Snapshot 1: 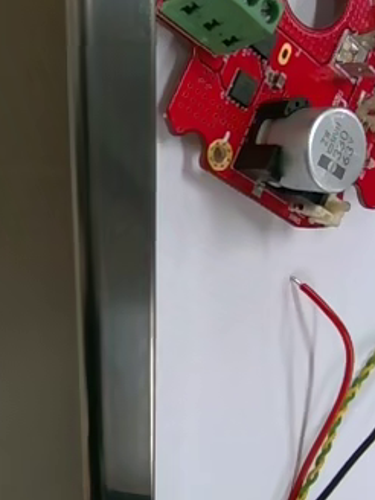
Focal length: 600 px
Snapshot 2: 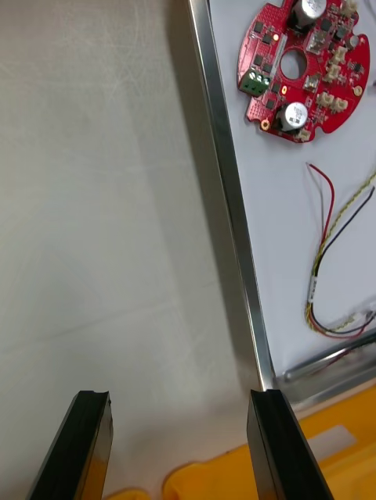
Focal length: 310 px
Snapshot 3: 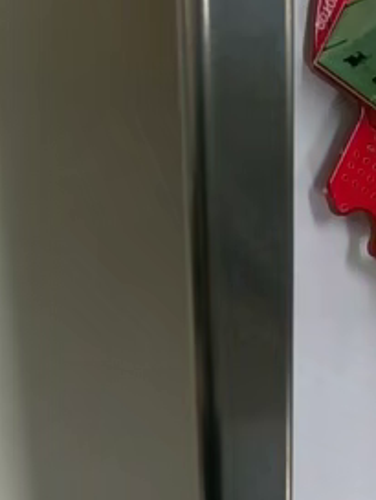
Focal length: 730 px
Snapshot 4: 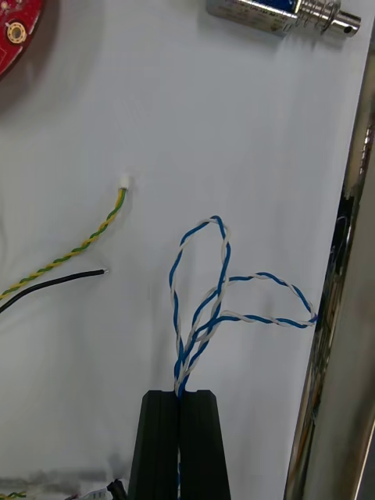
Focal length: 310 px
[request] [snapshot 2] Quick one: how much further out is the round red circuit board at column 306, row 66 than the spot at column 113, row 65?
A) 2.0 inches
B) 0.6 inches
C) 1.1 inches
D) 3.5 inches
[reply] C) 1.1 inches
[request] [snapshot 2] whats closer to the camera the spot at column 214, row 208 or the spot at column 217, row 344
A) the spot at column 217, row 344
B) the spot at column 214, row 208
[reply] B) the spot at column 214, row 208
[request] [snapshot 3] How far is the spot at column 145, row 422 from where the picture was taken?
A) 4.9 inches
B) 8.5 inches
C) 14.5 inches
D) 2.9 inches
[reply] A) 4.9 inches
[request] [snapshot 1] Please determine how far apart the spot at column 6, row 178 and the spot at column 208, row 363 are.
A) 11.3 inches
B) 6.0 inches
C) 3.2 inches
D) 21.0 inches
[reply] C) 3.2 inches
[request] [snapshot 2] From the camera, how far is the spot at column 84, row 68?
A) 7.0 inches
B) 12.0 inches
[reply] A) 7.0 inches
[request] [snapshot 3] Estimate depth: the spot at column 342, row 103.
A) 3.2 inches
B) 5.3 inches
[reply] B) 5.3 inches
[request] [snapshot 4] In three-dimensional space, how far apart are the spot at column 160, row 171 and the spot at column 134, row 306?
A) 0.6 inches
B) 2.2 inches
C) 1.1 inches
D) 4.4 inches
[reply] B) 2.2 inches
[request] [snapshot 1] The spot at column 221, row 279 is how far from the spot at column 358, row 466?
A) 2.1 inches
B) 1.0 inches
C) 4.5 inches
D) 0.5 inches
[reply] C) 4.5 inches
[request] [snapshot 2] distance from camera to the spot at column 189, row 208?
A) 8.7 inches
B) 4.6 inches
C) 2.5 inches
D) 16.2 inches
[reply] A) 8.7 inches
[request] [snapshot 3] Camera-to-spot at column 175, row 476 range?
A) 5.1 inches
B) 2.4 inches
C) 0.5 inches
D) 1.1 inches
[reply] A) 5.1 inches
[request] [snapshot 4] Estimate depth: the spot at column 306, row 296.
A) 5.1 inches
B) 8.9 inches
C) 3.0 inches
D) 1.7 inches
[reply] A) 5.1 inches
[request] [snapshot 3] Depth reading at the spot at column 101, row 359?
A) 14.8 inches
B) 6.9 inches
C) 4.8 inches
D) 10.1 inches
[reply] C) 4.8 inches
